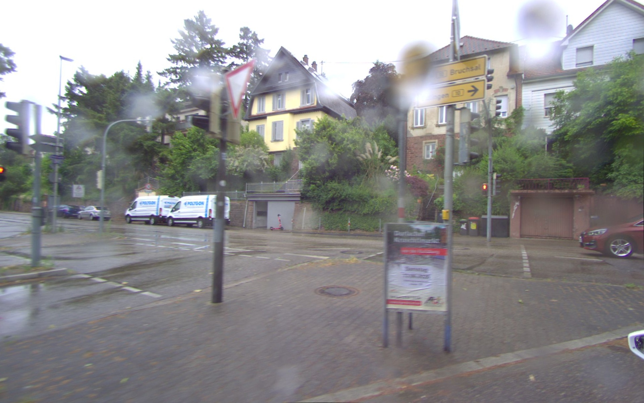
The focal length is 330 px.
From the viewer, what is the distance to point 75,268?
7363 mm

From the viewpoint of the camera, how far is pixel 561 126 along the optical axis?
20.4 m

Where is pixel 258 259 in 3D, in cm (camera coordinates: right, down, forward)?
(-173, 140, 869)

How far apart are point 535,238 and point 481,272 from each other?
12.4m

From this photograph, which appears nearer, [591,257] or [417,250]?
[417,250]

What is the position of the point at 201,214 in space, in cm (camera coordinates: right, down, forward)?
(-917, 76, 2464)

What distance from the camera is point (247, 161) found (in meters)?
28.6

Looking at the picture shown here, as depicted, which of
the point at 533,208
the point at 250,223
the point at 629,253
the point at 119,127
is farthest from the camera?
the point at 119,127

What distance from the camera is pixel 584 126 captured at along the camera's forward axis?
18.8m

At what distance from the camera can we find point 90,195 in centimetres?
4145

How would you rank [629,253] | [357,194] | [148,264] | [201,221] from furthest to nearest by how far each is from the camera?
[148,264] → [201,221] → [357,194] → [629,253]

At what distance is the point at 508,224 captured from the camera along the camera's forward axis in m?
18.1

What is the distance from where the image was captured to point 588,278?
20.4 ft

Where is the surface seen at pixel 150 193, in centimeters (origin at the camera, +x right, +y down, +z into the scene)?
(-1840, -108, 3489)

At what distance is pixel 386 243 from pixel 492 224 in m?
17.5

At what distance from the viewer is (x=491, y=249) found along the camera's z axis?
10884 millimetres

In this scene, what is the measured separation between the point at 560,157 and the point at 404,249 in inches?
927

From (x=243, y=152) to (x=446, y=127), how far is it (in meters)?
24.7

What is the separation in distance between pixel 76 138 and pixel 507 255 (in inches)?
2057

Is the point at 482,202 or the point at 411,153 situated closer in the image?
the point at 482,202

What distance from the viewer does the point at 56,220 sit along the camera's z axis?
713 inches

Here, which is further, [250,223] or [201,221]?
[250,223]

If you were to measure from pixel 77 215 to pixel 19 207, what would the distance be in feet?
95.9
